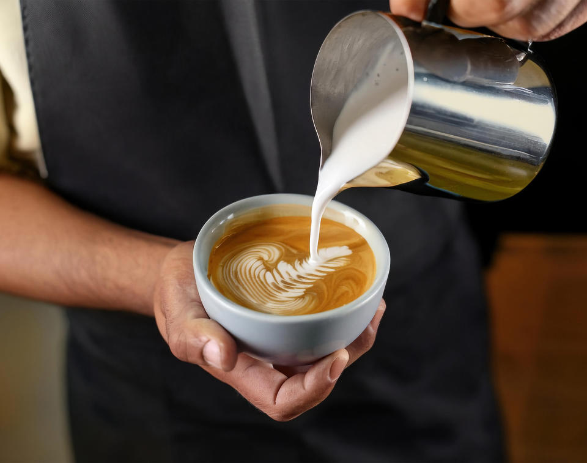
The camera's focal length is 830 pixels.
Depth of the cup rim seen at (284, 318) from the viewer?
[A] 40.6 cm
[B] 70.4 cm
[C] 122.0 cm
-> [A] 40.6 cm
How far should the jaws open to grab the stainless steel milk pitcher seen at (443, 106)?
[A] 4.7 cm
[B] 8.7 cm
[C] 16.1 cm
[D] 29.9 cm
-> [B] 8.7 cm
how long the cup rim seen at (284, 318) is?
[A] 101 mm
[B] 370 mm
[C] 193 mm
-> [A] 101 mm
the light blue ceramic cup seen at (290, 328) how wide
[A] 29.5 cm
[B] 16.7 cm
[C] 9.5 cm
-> [C] 9.5 cm
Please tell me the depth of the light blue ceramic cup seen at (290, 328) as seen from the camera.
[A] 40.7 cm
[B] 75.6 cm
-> [A] 40.7 cm
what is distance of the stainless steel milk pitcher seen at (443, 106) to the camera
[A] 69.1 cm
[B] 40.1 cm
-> [B] 40.1 cm
